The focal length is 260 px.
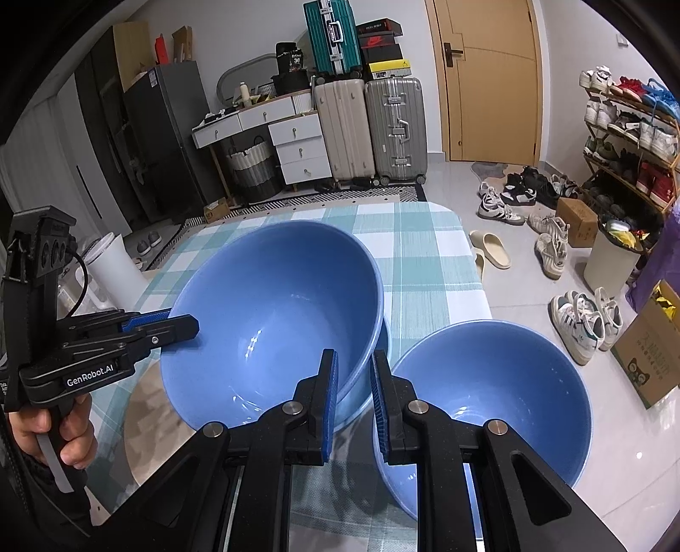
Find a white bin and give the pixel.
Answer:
(607, 263)

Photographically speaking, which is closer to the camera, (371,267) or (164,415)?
(371,267)

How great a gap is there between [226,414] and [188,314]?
0.313 feet

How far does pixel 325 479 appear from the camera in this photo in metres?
0.22

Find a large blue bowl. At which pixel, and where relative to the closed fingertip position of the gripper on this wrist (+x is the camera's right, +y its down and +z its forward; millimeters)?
[272, 306], offset (-75, -25, 105)

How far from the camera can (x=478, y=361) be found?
0.748 feet

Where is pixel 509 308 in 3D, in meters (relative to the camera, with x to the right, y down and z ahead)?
(0.624, 0.060, 0.899)

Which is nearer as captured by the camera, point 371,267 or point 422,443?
point 422,443

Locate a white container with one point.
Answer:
(111, 263)

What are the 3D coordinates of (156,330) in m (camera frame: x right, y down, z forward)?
(-0.143, 0.027, 0.150)

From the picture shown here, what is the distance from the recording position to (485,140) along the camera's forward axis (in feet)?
6.82

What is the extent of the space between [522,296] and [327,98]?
67.95 inches

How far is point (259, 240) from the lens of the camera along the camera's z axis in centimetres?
22.2

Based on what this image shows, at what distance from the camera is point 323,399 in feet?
0.28

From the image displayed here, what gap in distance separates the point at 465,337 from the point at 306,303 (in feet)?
0.49

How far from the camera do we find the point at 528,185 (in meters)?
1.46

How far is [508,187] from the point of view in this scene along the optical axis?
4.954 feet

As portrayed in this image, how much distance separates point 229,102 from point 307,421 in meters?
2.84

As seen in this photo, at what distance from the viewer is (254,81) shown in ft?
5.38

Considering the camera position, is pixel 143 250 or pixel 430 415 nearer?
pixel 430 415

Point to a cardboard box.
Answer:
[654,352]
